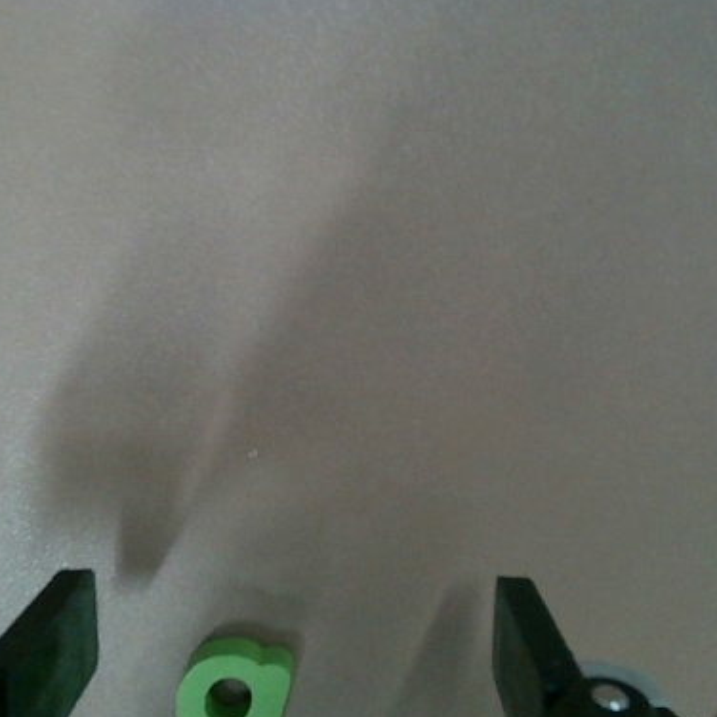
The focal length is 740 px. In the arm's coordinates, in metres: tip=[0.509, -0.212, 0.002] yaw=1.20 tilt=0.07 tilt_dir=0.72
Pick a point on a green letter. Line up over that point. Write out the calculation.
Green letter: pixel (231, 706)
Going straight down, the gripper lands at: (295, 601)
Offset right in the picture ≈ -0.015 m
Offset up in the picture ≈ -0.024 m
Picture right, in the arm's axes = (cos(yaw), sin(yaw)) = (cos(1.20), sin(1.20)) = (0.362, 0.932)
Picture up, in the arm's axes = (-sin(yaw), cos(yaw)) = (-0.932, 0.362)
Move = offset right × picture right + offset up × picture up = -0.015 × (0.362, 0.932) + (-0.024) × (-0.932, 0.362) = (0.017, -0.023) m
Target = tip + move = (0.509, -0.212) + (0.017, -0.023) = (0.526, -0.235) m
Distance to move = √(0.017² + (-0.023)²) = 0.029 m
Already lined up (within 0.02 m)? 0.029 ≥ 0.02, so no
